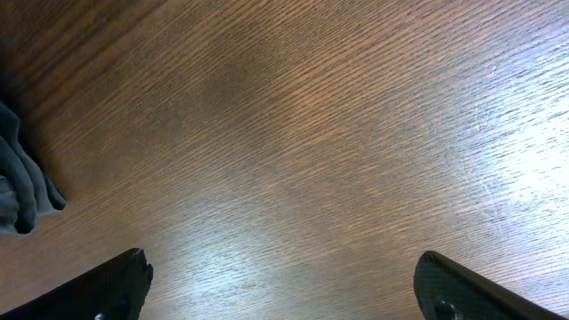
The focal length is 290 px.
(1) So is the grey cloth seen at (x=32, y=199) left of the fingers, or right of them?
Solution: Left
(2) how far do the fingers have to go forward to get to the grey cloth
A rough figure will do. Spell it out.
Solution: Twelve centimetres
